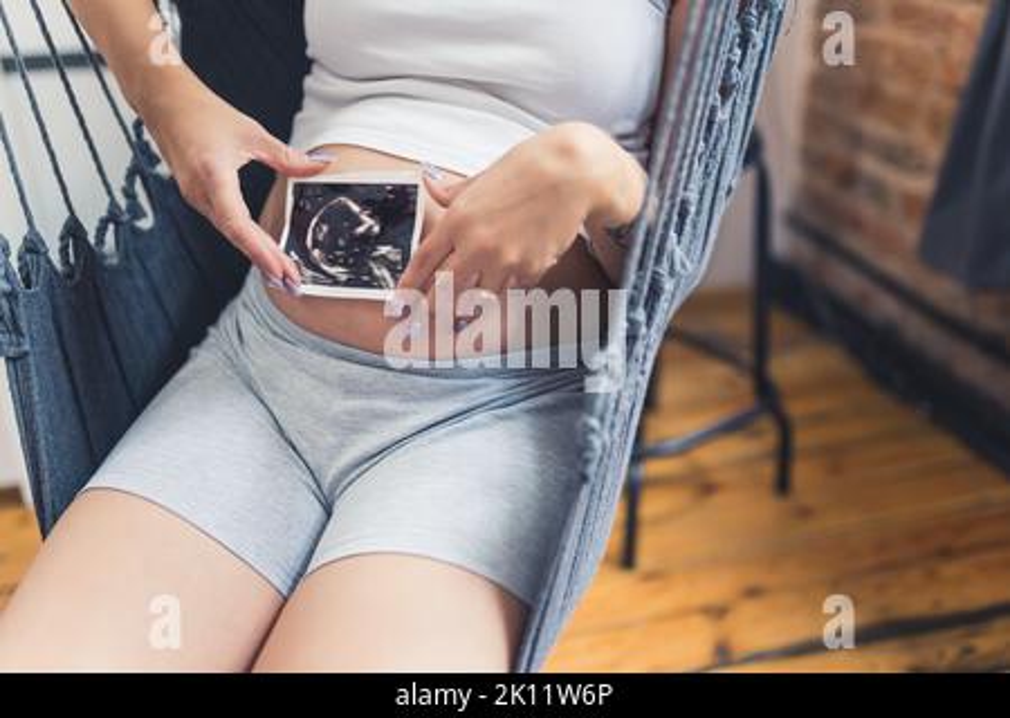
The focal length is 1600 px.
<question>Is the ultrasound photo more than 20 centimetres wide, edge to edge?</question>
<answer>no</answer>
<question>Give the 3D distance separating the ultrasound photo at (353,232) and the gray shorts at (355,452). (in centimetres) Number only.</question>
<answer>16.2</answer>
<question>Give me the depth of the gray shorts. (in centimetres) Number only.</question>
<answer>112.6</answer>
